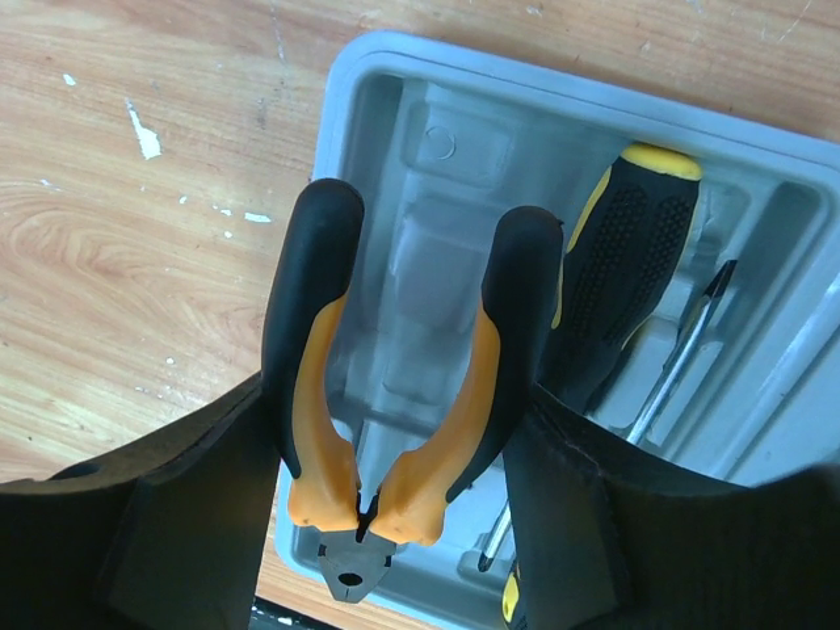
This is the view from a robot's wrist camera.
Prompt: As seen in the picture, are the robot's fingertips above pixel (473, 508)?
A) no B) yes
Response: B) yes

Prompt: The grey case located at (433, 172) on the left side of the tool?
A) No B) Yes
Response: A) No

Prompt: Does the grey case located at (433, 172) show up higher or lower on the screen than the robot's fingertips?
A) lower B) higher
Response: B) higher

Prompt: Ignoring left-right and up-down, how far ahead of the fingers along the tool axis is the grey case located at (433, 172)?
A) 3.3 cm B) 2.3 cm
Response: A) 3.3 cm

